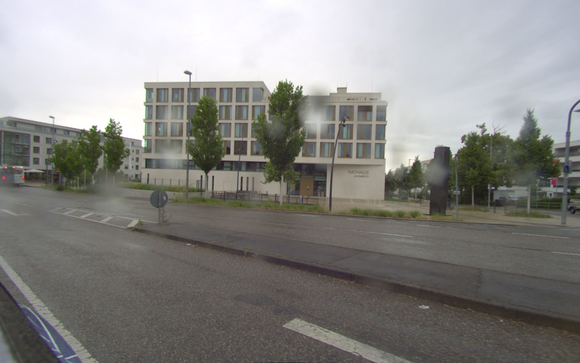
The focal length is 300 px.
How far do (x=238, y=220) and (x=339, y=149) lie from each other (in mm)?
44621

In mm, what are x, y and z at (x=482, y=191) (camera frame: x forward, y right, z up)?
(57410, 37585, -2088)

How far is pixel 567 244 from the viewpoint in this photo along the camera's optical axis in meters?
7.78

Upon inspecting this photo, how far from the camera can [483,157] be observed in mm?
29394

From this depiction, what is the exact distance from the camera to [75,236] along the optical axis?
28.0ft

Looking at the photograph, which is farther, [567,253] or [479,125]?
[479,125]

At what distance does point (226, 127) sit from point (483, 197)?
52.6m

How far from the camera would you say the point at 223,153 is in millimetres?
23624

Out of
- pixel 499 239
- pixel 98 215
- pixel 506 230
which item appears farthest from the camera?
pixel 98 215

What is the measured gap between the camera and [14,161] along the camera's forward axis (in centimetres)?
7983

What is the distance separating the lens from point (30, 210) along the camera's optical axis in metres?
16.8

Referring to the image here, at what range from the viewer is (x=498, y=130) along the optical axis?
56460 mm

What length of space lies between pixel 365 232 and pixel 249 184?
162 ft

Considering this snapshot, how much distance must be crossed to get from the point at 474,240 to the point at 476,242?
7.1 inches

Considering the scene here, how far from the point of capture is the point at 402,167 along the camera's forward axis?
61.1m

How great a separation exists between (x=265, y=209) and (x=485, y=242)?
1195 centimetres

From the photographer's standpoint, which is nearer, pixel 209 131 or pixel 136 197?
pixel 209 131

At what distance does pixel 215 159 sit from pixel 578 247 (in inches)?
795

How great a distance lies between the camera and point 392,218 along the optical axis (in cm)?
1428

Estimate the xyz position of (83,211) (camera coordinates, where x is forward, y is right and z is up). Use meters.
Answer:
(15.86, -10.64, -1.61)

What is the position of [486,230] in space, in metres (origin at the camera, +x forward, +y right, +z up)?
(10.22, 6.82, -1.66)

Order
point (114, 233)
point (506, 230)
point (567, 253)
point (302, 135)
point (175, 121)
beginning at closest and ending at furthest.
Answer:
point (567, 253), point (114, 233), point (506, 230), point (302, 135), point (175, 121)

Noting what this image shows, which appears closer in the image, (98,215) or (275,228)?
(275,228)
